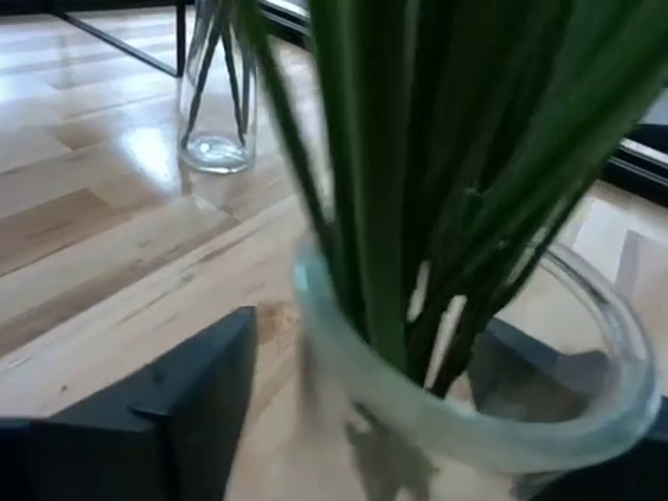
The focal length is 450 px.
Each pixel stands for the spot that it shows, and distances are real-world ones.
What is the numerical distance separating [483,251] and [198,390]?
48 mm

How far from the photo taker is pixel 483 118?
5.9cm

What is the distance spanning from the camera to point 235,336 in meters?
0.087

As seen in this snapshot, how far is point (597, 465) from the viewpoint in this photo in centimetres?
6.3

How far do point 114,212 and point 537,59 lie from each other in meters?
0.269

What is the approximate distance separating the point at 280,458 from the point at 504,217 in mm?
152

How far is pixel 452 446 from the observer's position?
0.064 metres

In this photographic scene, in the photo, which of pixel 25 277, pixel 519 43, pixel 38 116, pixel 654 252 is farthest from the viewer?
pixel 654 252

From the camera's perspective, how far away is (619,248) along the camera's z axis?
0.374m

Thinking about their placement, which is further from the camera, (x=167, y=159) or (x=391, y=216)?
(x=167, y=159)

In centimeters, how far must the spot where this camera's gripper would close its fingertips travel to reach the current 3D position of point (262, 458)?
9.9

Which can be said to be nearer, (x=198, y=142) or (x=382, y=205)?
(x=382, y=205)

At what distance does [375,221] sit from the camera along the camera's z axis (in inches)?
2.50

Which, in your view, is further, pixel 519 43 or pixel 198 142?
pixel 198 142

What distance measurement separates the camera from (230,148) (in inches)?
13.33

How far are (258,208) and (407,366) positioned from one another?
0.797 feet

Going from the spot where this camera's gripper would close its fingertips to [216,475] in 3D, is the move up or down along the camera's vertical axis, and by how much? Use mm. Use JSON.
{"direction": "down", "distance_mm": 20}

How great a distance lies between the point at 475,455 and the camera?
0.210 feet

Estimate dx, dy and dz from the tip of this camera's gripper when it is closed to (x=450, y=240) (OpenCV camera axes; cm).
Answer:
(0.9, -2.2, -4.1)

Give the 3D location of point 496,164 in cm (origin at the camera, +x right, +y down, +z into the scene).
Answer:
(2.3, -1.2, 6.3)

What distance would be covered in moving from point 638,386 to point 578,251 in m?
0.323

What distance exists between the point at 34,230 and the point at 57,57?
26.6cm

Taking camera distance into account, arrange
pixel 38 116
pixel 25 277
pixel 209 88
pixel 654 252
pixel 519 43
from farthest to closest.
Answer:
pixel 654 252, pixel 38 116, pixel 209 88, pixel 25 277, pixel 519 43

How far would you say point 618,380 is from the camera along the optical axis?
0.228 ft

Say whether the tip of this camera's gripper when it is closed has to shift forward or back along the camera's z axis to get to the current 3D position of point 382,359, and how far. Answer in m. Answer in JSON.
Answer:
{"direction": "back", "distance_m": 0.037}

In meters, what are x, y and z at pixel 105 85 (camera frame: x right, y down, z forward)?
(-0.206, -0.148, 0.401)

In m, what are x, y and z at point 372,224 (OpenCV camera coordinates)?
(0.005, -0.004, 0.064)
